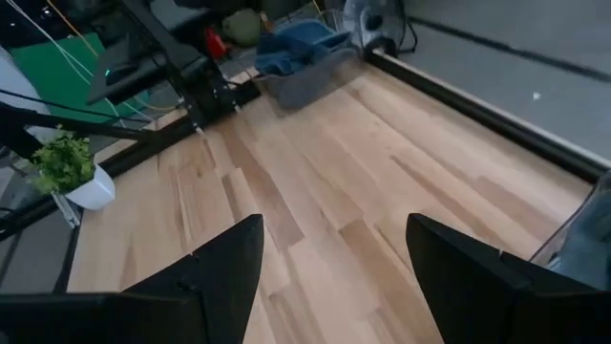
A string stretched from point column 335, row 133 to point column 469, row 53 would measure 2067 millimeters.
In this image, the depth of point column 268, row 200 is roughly 525 millimeters.
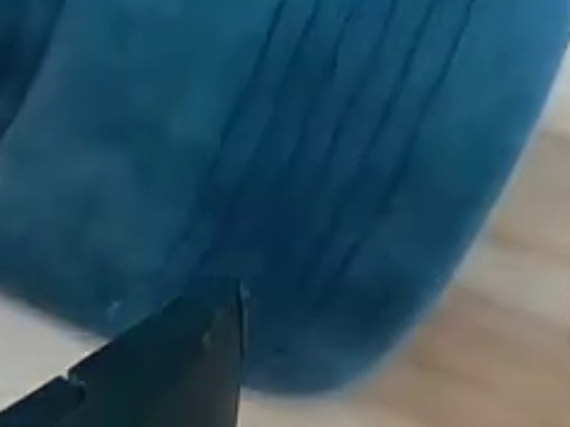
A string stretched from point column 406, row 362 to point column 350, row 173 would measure 67 millimeters.
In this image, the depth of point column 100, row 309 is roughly 153 millimeters.
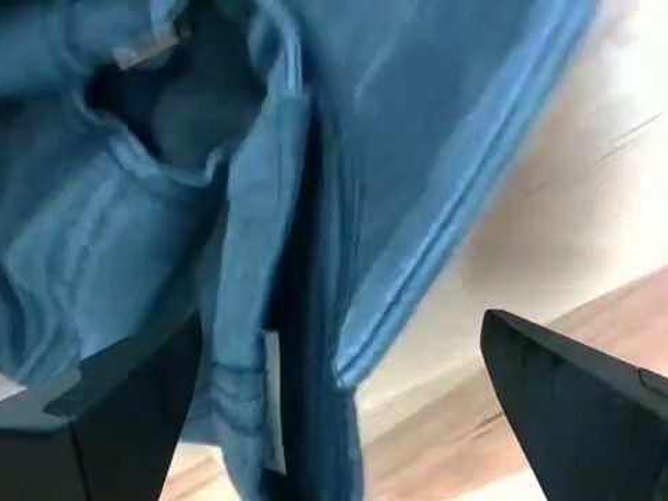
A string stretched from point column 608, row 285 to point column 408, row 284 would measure 84 millimeters.
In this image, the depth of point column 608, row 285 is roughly 130 millimeters.
